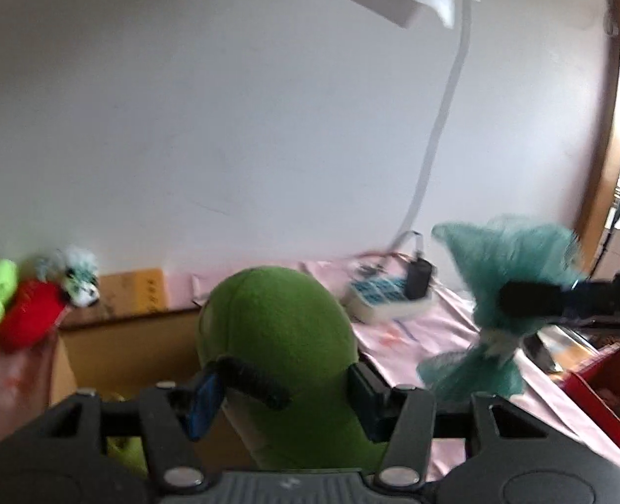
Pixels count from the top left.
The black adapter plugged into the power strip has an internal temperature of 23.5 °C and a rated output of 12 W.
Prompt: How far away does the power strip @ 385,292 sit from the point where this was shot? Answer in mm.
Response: That's 649 mm.

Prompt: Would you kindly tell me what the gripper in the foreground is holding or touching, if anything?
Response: The gripper's fingers are around a rounded green plush item.

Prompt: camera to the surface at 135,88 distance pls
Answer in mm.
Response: 502 mm.

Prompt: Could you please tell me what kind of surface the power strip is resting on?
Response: It rests on a surface covered with a pink cloth.

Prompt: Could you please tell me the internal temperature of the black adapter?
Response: 23.5 °C

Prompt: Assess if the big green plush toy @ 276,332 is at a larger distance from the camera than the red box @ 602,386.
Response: no

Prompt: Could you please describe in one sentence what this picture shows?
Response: A robot's view of a rounded green plush item in front of an open cardboard box, with a teal mesh bundle by another gripper on the right, a power strip, and small toys against a pale wall.

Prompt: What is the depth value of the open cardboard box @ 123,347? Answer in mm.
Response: Maybe 376 mm.

